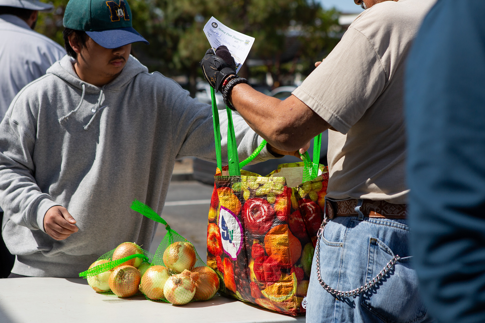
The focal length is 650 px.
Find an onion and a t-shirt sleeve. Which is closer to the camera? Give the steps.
Onion: at (181, 287), depth ≈ 175.9 cm
T-shirt sleeve: at (344, 82), depth ≈ 139.4 cm
Depths: 139.4 < 175.9
Answer: t-shirt sleeve
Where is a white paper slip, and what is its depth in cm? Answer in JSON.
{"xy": [229, 40], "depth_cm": 176.5}
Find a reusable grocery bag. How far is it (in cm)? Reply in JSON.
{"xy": [265, 226], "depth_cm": 161.5}
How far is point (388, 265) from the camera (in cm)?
143.6
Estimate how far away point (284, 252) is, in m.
1.613
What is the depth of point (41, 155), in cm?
200.2
